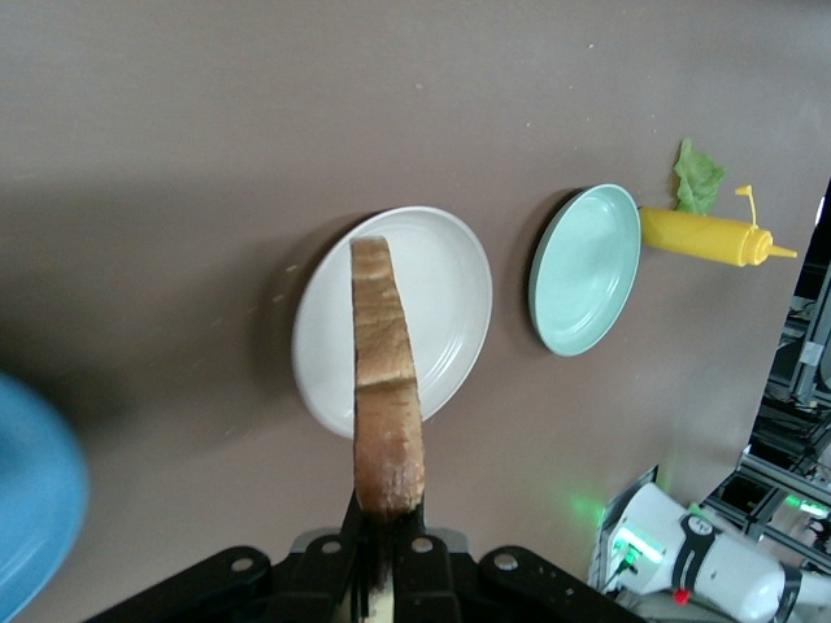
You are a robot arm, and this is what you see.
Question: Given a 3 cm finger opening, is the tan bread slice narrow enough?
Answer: Yes

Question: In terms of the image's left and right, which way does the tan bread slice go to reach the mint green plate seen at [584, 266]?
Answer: right

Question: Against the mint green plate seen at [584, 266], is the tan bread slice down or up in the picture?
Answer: down

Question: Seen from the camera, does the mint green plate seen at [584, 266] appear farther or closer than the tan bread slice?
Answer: farther

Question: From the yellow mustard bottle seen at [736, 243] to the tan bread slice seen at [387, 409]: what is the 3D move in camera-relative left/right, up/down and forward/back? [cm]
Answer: 36.7 to the left; 10.7 down; 43.5 back

